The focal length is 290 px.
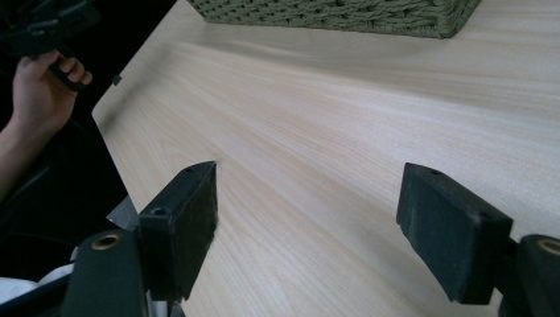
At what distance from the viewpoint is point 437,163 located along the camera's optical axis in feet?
0.490

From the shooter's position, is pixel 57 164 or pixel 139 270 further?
pixel 57 164

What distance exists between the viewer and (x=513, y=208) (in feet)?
0.403

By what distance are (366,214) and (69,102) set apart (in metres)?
0.510

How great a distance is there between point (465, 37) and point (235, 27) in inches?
11.21

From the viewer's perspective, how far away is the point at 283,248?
17.9 cm

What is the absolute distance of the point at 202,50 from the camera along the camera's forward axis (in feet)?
1.331

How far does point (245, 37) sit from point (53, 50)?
27.7 cm

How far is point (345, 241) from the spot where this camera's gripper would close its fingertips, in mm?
67

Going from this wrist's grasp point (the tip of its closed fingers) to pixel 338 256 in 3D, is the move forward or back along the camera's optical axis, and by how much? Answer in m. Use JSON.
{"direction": "forward", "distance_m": 0.045}

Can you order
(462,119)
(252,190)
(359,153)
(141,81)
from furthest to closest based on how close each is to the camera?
(141,81) > (252,190) > (359,153) > (462,119)

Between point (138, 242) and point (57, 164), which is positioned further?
point (57, 164)

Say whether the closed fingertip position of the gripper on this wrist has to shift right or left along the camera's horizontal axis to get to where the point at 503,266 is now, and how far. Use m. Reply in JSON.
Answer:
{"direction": "right", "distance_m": 0.042}

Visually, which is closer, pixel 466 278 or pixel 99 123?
pixel 466 278

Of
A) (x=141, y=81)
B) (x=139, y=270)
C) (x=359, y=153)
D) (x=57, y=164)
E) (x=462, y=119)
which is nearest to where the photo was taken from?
(x=139, y=270)

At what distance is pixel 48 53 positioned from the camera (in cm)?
39.3

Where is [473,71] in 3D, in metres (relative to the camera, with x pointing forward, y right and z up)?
(0.161, 0.110, 0.049)

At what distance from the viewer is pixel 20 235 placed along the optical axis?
19.24 inches

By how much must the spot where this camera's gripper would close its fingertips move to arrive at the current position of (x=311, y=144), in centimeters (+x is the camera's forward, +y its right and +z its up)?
(9.4, 1.4, 1.6)

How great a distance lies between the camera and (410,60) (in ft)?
0.624

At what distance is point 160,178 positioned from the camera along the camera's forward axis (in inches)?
12.07

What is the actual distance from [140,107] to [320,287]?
40.2 cm

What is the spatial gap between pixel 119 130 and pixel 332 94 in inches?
14.89

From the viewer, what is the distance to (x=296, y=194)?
0.634ft

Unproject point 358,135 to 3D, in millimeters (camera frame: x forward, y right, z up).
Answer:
(186, 51, 15)

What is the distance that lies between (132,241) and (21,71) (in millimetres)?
476

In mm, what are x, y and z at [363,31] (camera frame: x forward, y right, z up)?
(226, 66, 101)
